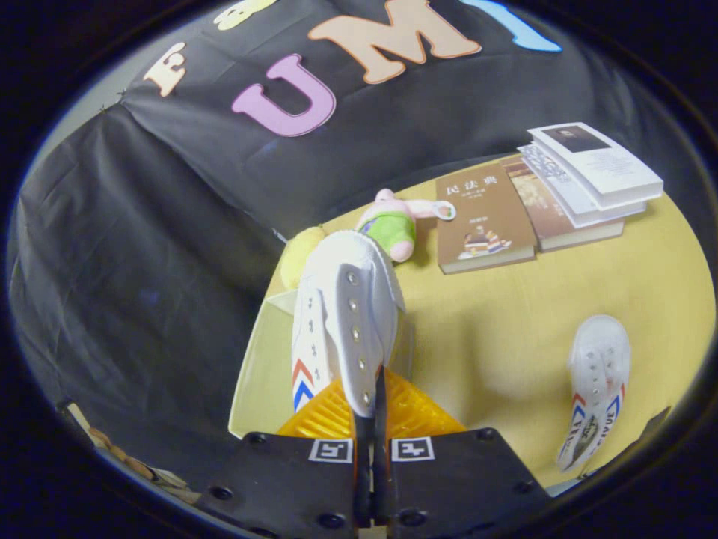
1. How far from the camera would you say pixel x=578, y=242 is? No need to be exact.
It's about 0.26 m away.
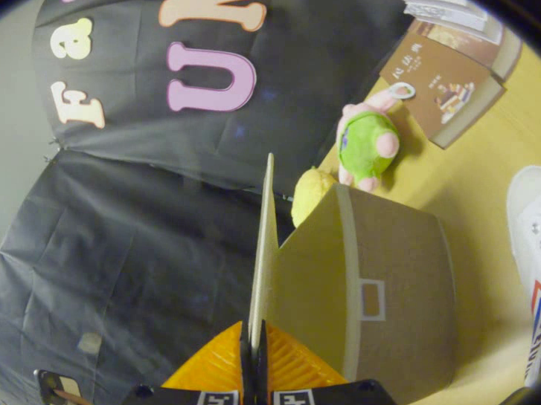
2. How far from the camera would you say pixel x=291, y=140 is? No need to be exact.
It's about 0.86 m away.
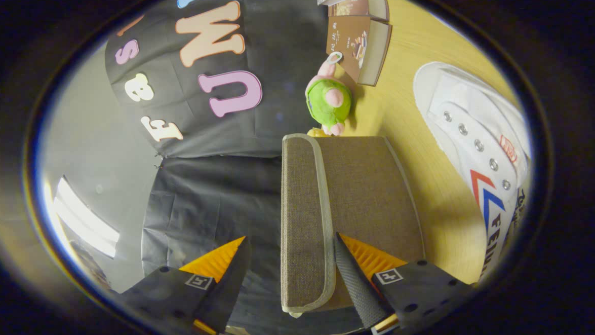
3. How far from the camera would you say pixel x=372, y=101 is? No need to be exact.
It's about 0.28 m away.
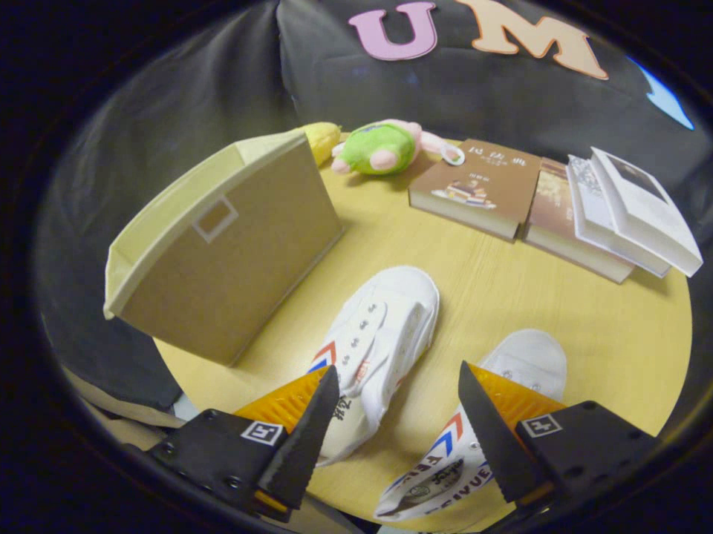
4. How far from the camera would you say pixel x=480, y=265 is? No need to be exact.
It's about 0.26 m away.
